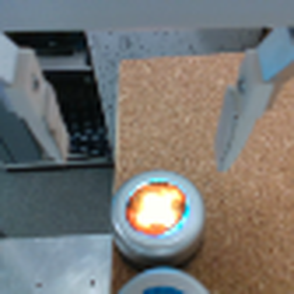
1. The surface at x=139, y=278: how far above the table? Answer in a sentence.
It's 4.2 centimeters up.
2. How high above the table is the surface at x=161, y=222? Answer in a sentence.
Its height is 4.2 centimeters.
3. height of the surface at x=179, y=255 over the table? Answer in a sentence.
Its height is 2.9 centimeters.
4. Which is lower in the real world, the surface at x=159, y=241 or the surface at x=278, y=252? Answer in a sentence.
The surface at x=278, y=252 is lower.
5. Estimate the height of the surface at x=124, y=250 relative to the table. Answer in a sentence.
Its height is 2.6 centimeters.
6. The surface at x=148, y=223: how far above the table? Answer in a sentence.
Its height is 4.2 centimeters.
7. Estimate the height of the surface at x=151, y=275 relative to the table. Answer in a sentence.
It's 4.1 centimeters up.
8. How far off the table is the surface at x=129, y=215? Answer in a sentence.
It's 4.1 centimeters up.
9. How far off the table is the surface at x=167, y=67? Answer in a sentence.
Its height is 0.0 centimeters.
